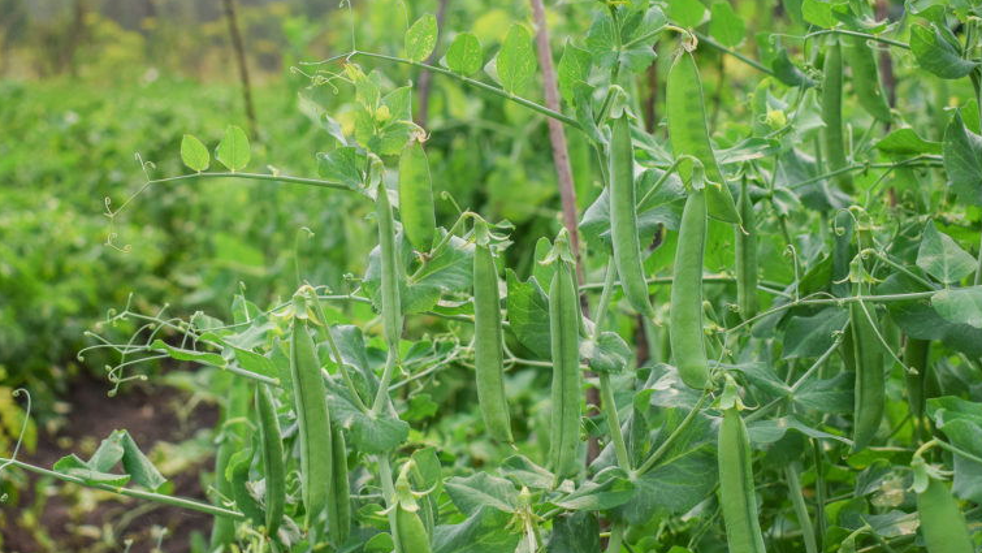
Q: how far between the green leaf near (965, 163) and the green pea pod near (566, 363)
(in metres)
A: 0.188 metres
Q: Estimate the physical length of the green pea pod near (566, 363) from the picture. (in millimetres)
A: 91 millimetres
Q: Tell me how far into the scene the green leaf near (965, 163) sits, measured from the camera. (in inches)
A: 18.9 inches
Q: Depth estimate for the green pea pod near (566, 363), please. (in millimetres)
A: 443 millimetres
